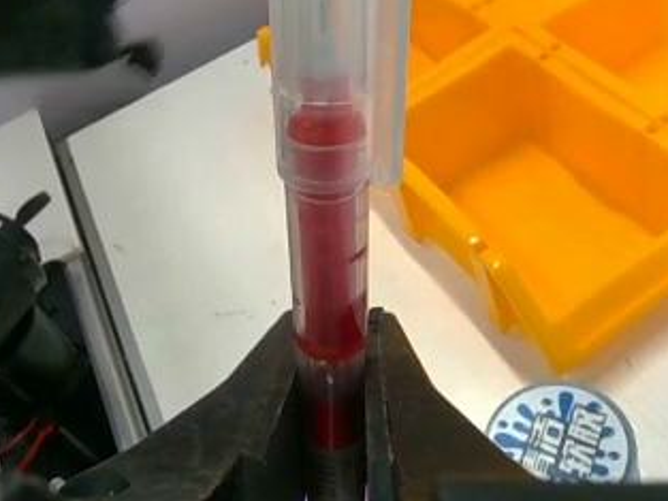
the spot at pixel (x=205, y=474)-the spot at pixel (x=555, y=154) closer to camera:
The spot at pixel (x=205, y=474).
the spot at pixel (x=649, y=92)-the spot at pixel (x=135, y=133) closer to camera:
The spot at pixel (x=649, y=92).
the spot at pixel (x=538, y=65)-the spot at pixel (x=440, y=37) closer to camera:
The spot at pixel (x=538, y=65).
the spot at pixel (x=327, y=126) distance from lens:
8.8 cm.
